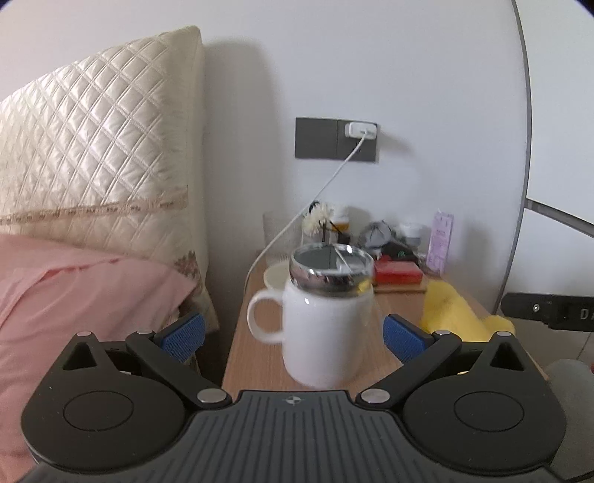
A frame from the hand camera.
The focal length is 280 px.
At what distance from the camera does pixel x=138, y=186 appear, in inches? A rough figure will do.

The depth is 16 in.

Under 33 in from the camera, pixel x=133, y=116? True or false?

true

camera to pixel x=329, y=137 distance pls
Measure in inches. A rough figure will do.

21 in or so.

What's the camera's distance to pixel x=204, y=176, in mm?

Maybe 544 mm.

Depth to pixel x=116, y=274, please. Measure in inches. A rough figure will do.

Maybe 13 in.

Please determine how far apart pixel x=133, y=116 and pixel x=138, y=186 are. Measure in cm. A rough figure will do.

About 13 cm.

